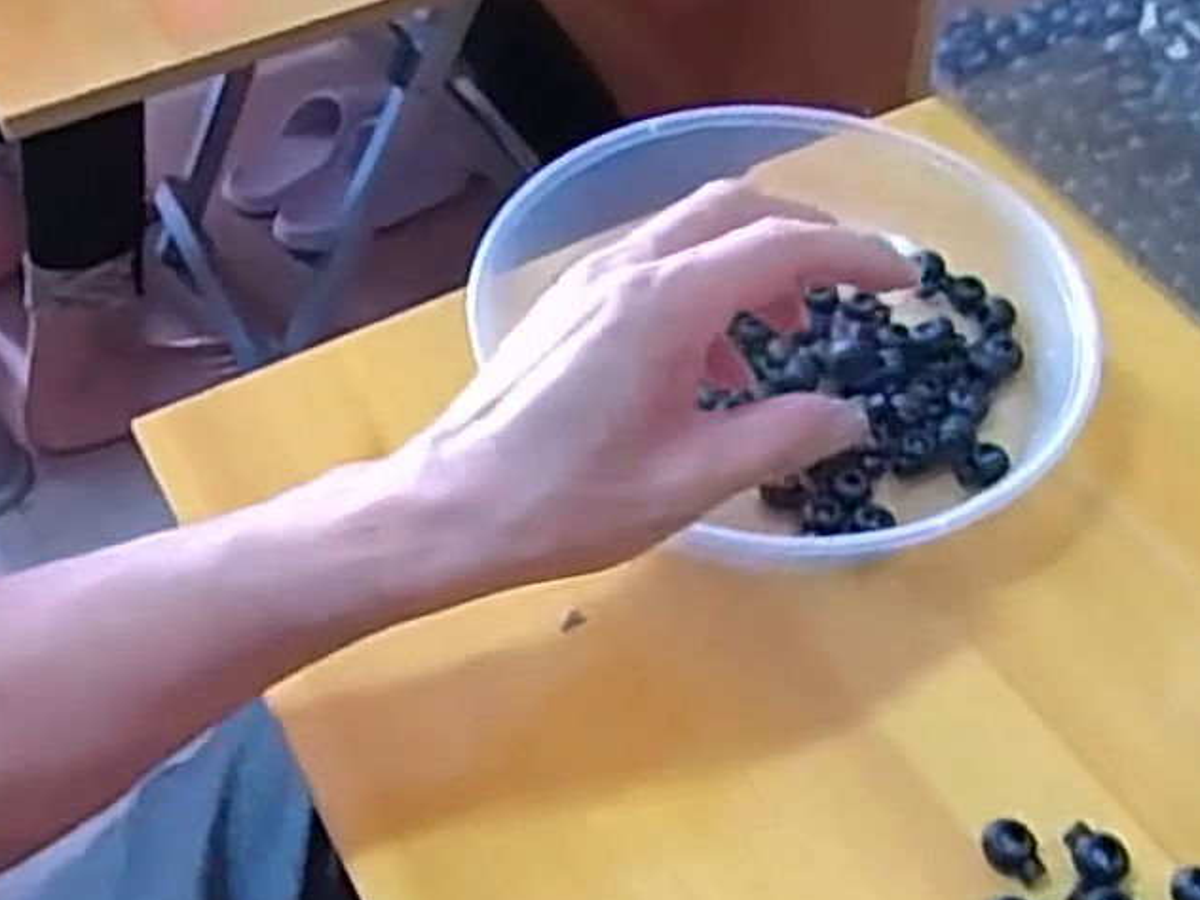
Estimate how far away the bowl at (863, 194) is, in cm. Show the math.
Edge pixels: (469, 336), (1104, 340)
Actual span ~ 24.6 cm
Span in the image = sqrt((1104 - 469)**2 + (340 - 336)**2) = 635 px
Focal length ~ 1400 px
Depth = focal length * actual span / span in the image = 1400 * 24.6 / 635 = 54.2 cm
